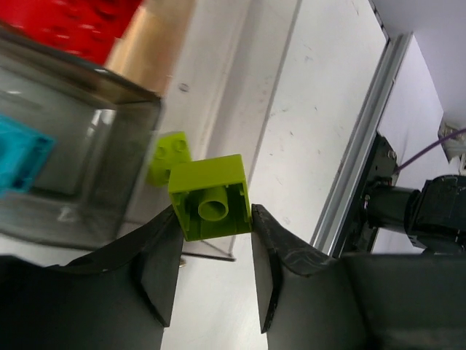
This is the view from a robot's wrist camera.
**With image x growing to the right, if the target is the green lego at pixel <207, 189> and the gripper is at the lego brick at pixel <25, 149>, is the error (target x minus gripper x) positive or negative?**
Positive

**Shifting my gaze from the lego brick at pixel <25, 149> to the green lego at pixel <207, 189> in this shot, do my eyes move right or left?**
Right

